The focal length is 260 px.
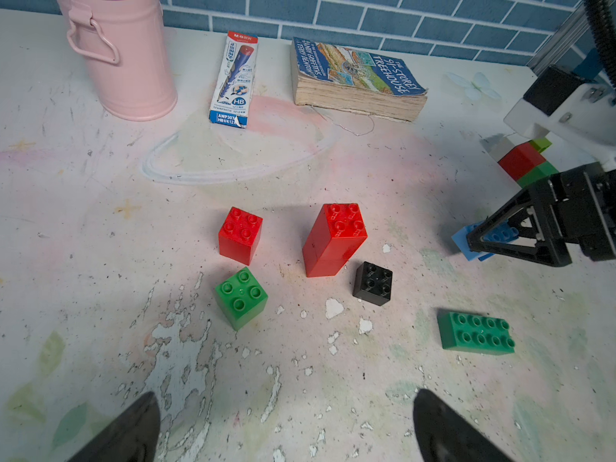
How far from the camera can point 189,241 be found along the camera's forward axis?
0.841ft

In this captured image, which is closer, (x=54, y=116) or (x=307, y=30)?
(x=54, y=116)

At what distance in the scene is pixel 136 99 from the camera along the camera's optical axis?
297 millimetres

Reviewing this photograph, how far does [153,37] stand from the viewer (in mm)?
268

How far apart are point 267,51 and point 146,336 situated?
0.449 meters

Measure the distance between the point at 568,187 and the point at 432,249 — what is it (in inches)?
5.62

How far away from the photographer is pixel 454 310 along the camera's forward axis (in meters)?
0.297

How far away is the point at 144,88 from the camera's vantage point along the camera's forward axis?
0.292 m

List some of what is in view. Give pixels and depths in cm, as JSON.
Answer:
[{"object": "tall red brick", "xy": [335, 239], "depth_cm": 21.4}, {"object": "green cube", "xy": [241, 297], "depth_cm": 20.4}, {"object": "black cube", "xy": [372, 283], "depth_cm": 26.2}, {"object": "long green brick", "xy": [476, 332], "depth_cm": 26.9}, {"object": "red cube", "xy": [239, 233], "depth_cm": 23.2}]

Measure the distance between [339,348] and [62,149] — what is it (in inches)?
14.08

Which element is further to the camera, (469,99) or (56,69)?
(469,99)

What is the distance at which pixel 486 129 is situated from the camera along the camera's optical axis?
1.620 ft

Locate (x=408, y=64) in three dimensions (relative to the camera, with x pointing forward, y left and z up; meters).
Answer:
(0.544, -0.192, 0.301)

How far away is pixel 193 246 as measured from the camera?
254 mm

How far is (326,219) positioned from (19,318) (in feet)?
0.861

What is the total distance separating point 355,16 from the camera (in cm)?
52.2

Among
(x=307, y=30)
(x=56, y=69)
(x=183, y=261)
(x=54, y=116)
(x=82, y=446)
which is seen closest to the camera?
(x=82, y=446)

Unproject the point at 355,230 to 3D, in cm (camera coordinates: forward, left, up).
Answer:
(21.5, -3.7, 0.0)
